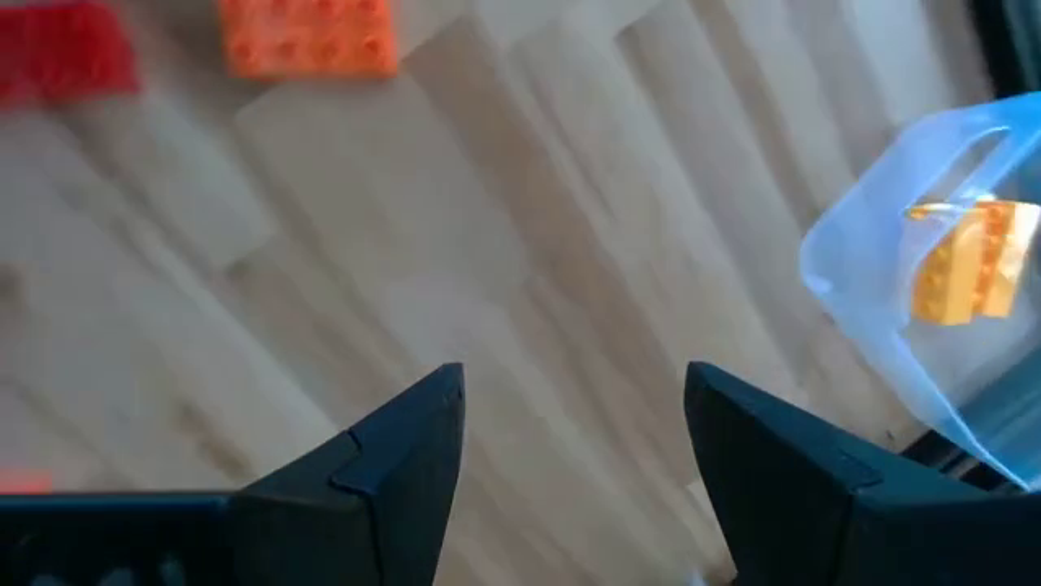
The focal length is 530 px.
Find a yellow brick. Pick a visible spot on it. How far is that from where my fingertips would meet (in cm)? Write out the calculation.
Where the fingertips would meet: pixel (580, 384), depth ~ 10.9 cm
Yellow brick: pixel (973, 258), depth ~ 28.6 cm
Forward = object depth - fingertip depth = 28.6 - 10.9 = 17.7 cm
Right of the fingertips ~ 23.3 cm
Down from the fingertips ~ -3.9 cm
Distance = sqrt(forward**2 + right**2 + down**2) = sqrt(17.7**2 + 23.3**2 + (-3.9)**2) = 29.5 cm
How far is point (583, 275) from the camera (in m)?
0.276
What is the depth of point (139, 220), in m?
0.226
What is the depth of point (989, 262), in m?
0.292
